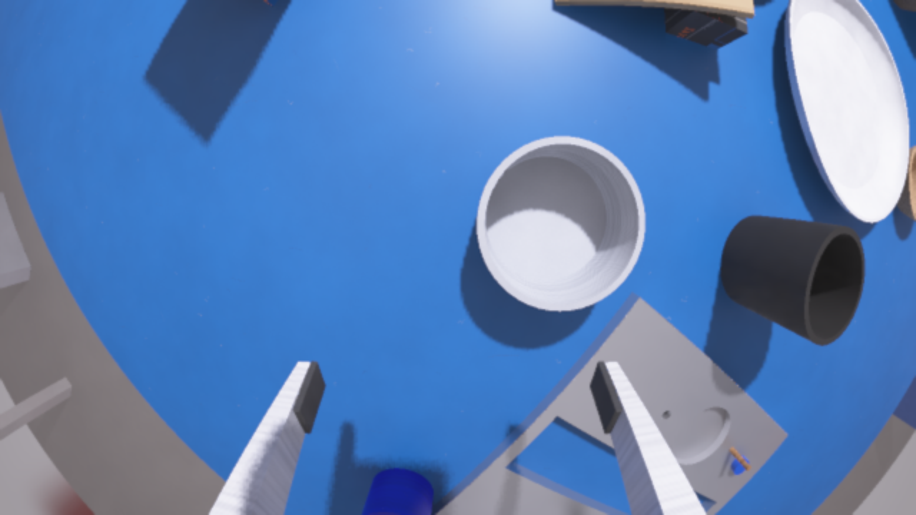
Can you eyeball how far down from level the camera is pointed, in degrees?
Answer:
80
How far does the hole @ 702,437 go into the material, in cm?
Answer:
0.7
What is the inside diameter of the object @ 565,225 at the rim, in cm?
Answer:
6.6
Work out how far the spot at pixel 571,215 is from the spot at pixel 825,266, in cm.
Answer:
16.0
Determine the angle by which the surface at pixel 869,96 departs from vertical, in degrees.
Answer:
90
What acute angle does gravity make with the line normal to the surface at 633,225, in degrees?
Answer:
86
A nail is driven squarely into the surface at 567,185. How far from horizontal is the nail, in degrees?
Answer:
90
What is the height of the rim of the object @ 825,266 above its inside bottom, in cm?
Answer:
6.9
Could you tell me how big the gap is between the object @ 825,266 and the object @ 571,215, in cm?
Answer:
7.6
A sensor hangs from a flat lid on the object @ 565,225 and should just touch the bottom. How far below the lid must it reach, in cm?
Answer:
3.5
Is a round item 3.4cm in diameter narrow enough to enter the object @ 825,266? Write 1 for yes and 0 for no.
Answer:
1
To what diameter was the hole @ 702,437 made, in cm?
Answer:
4.9
